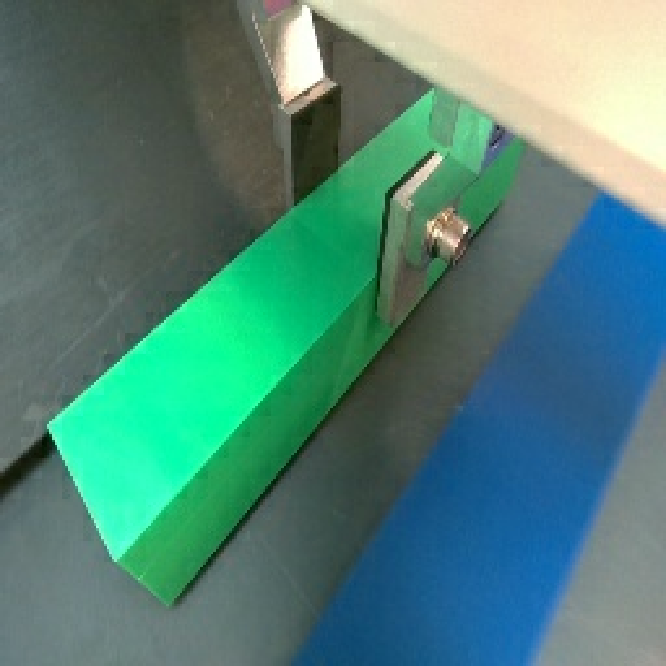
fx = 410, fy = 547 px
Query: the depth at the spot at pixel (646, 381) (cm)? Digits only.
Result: 11.5
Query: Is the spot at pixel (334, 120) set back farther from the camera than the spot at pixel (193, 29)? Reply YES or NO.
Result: NO
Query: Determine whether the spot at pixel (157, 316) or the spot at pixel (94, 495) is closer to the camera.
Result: spot at pixel (94, 495)
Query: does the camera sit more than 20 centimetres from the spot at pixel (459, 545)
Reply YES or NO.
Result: NO
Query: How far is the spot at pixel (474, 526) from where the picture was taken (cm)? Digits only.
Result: 9.7
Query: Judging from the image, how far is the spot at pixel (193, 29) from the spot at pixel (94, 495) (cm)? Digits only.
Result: 14.4
